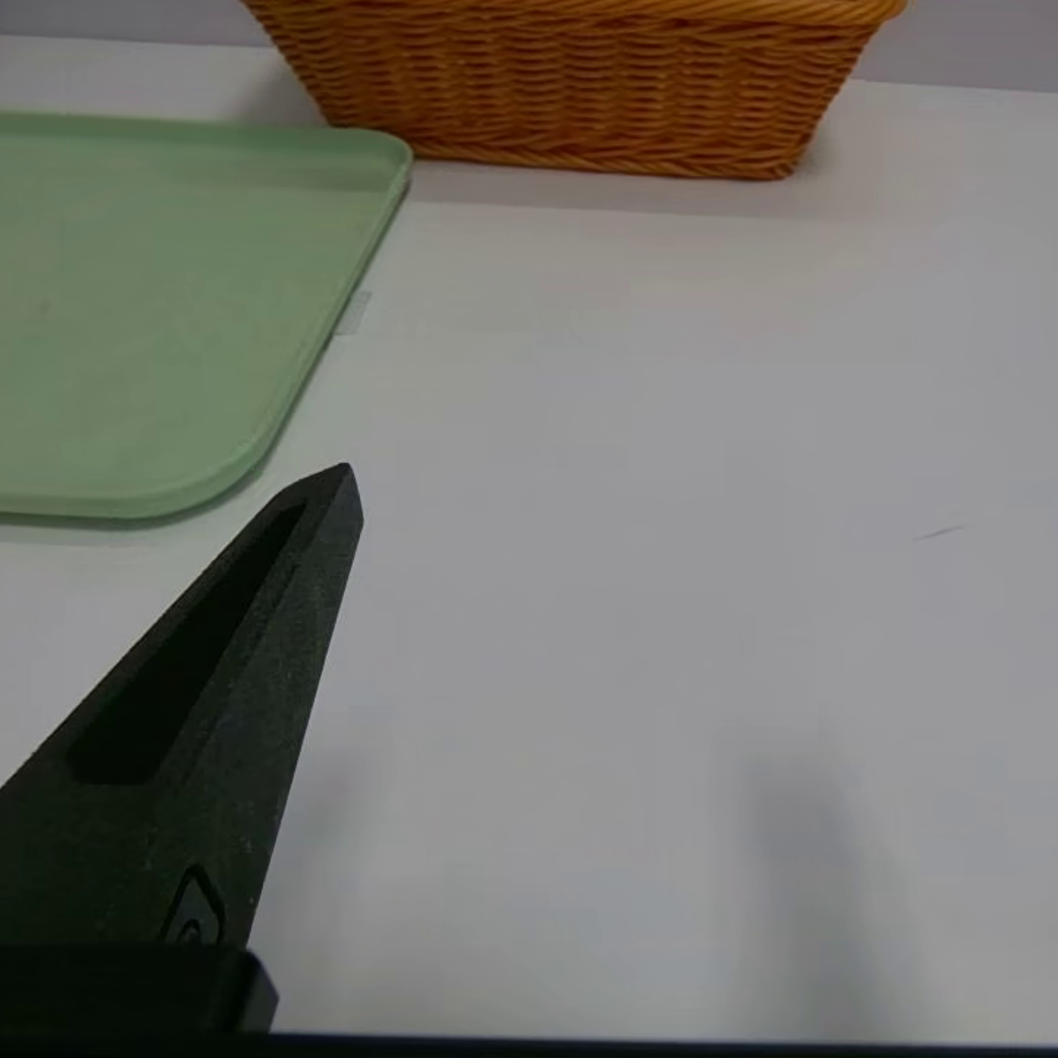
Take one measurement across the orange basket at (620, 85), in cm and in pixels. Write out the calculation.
Real size ~ 24.0 cm
Opposite edges: (306, 89), (838, 89)
Size in pixels = 838 - 306 = 532 px
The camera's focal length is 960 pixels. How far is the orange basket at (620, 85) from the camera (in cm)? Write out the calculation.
Distance from the camera = focal length * real size / size in pixels = 960 * 24.0 / 532 = 43.3 cm
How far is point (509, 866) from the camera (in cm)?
19.5
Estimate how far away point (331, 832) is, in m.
0.199
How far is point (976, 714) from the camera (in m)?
0.228
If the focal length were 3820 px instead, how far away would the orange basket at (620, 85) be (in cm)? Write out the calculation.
Distance from the camera = focal length * real size / size in pixels = 3820 * 24.0 / 532 = 172.3 cm
